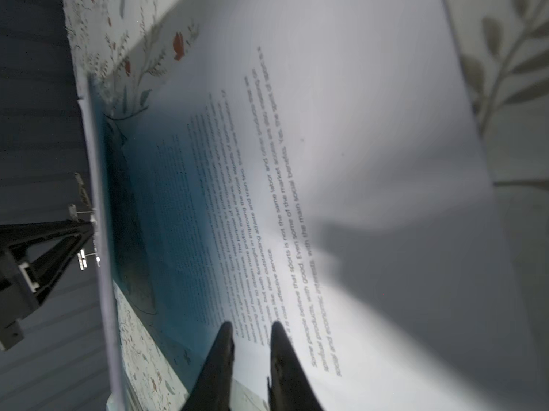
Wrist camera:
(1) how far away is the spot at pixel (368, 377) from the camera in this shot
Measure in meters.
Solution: About 0.102 metres.
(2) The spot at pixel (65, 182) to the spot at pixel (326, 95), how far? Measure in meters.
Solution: About 0.566 metres.
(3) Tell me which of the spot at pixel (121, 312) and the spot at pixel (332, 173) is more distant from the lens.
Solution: The spot at pixel (121, 312).
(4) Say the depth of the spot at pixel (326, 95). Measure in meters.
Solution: About 0.092 metres.
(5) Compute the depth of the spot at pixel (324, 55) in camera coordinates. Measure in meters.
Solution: About 0.090 metres.
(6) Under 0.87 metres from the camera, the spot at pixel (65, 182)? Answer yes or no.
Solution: Yes.
